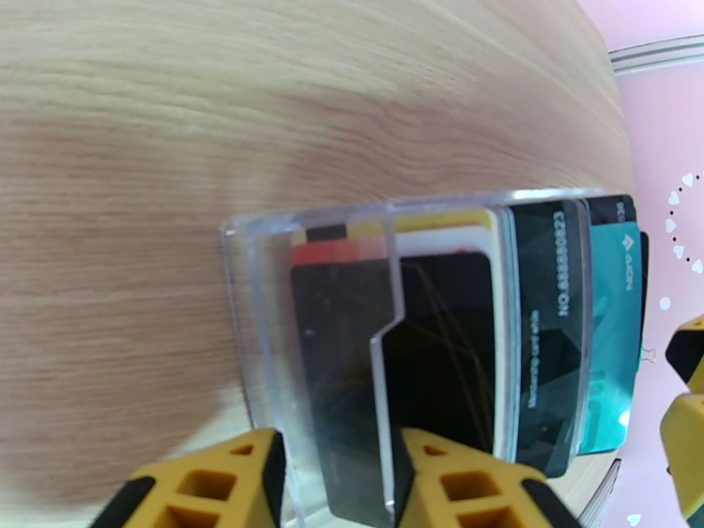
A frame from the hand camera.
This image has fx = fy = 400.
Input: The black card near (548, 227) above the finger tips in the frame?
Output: Yes.
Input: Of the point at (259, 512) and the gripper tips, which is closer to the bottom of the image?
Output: The point at (259, 512).
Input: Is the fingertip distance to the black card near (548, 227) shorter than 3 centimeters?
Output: No.
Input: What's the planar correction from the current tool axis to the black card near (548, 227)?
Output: 5.3 centimeters to the right and 4.9 centimeters up.
